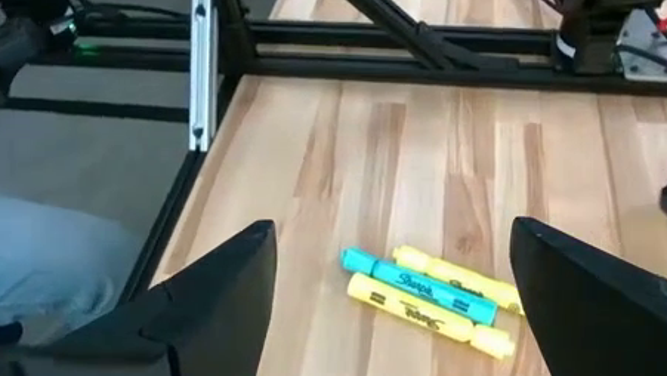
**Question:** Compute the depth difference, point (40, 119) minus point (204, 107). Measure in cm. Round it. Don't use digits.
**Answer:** One hundred twenty-four centimetres.

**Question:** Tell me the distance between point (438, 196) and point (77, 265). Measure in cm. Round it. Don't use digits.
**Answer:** Forty centimetres.

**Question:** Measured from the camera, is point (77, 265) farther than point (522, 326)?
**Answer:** Yes.

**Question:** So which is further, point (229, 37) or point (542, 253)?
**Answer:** Point (229, 37).

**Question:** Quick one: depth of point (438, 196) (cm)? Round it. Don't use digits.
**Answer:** Forty-two centimetres.

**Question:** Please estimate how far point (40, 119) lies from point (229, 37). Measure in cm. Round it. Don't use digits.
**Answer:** One hundred fifty-three centimetres.

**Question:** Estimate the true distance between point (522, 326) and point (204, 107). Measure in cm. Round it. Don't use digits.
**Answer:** Thirty-five centimetres.

